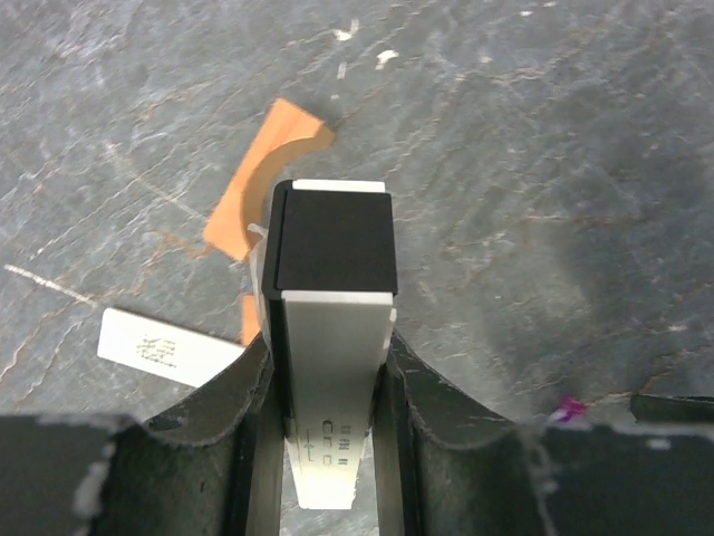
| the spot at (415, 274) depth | 234 mm |
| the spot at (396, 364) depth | 104 mm |
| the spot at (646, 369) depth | 214 mm |
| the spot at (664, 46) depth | 209 mm |
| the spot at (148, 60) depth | 259 mm |
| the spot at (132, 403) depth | 269 mm |
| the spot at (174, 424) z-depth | 71 mm |
